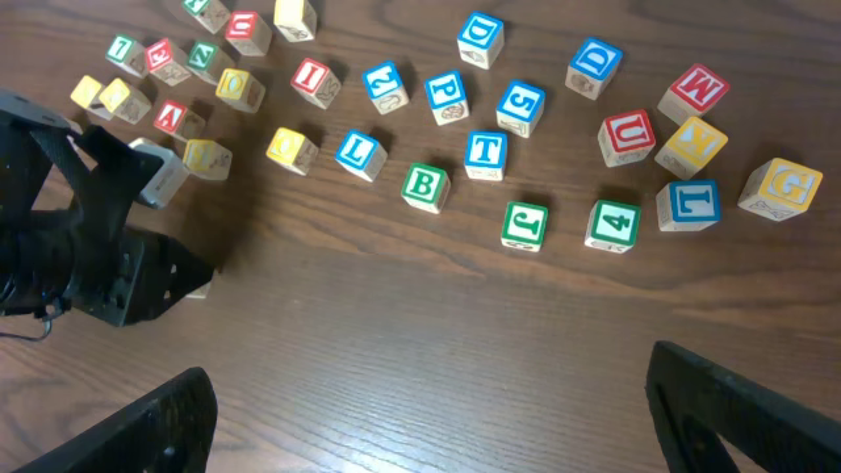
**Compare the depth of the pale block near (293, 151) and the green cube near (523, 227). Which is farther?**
The pale block is the more distant one.

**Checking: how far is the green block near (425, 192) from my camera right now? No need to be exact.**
Close to 342 mm.

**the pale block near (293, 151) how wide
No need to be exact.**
Probably around 40 mm.

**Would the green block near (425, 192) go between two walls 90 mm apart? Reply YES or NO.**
YES

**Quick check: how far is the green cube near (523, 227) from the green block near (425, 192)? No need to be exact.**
Looks like 82 mm.

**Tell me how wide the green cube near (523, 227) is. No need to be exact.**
Around 30 mm across.

